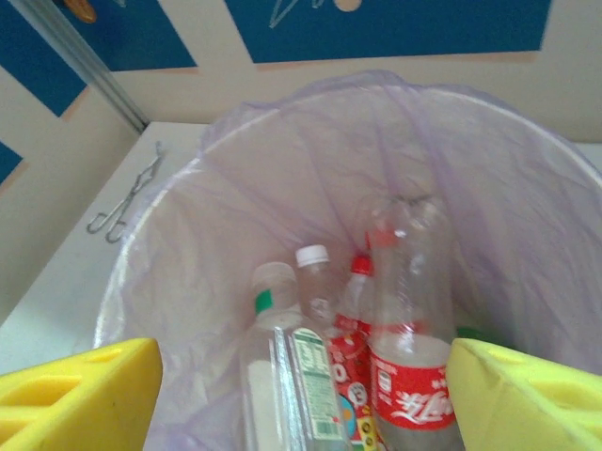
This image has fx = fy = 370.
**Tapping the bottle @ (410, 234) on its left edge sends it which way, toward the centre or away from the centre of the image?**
Away from the centre

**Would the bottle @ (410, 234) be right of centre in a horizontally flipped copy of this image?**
No

